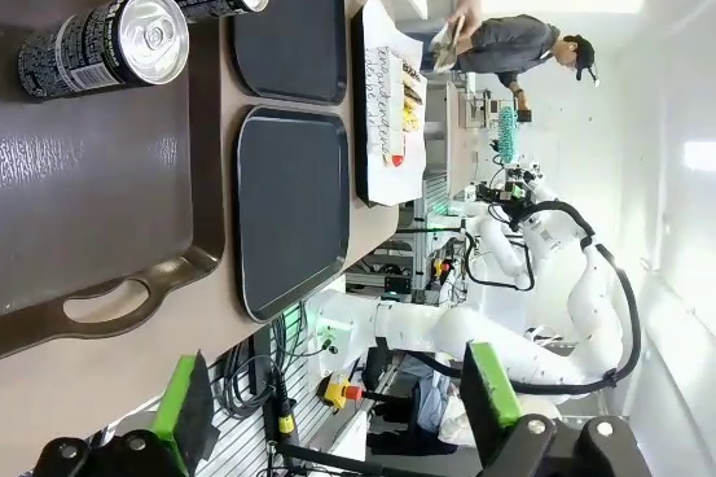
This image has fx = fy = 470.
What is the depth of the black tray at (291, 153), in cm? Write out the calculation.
Actual span: about 26.8 cm
Edges: (292, 112), (292, 303)
Span in pixels = 303 - 112 = 191 px
Distance = focal length * actual span / span in pixels = 470 * 26.8 / 191 = 65.9 cm
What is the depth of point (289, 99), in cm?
61.3
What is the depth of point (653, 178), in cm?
333.6
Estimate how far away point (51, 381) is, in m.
0.298
